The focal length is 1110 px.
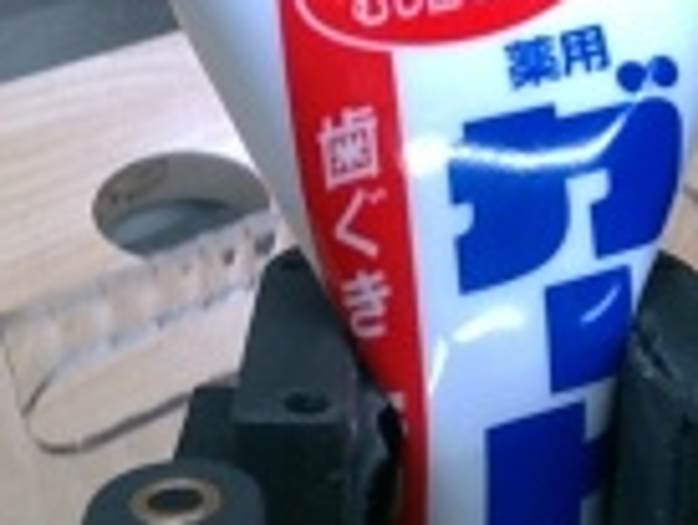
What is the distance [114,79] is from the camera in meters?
0.358

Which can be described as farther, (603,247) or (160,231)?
(160,231)

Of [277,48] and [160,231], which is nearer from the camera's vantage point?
[277,48]

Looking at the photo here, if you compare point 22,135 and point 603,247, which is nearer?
point 603,247

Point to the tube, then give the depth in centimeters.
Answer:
[501,38], 8.0 centimeters

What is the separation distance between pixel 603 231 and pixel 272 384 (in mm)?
27

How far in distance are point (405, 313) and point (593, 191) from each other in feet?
0.055

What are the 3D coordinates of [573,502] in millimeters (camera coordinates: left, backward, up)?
(-18, -89, -19)

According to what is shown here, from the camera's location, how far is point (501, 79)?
8.0 cm

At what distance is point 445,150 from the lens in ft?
0.266

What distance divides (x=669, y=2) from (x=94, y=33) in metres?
1.496

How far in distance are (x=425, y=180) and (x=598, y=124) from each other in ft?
0.044

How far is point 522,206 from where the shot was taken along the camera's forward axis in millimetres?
82

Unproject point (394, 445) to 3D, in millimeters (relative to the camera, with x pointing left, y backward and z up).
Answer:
(-4, -86, -14)

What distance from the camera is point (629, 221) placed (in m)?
0.084

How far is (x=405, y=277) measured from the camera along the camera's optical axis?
83 millimetres

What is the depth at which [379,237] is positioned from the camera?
8.3 cm

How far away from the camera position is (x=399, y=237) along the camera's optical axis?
8.3 cm
